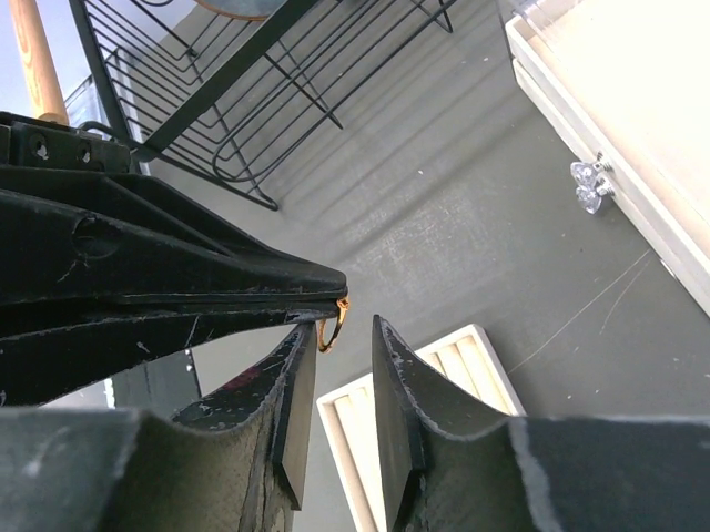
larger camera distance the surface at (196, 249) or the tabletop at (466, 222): the tabletop at (466, 222)
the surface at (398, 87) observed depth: 15.4 inches
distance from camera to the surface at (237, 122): 18.6 inches
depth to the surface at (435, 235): 13.6 inches
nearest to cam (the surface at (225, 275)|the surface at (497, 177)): the surface at (225, 275)
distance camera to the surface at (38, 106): 10.6 inches
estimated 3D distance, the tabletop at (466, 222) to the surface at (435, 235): 1.0 inches
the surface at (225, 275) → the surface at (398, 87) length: 13.0 inches
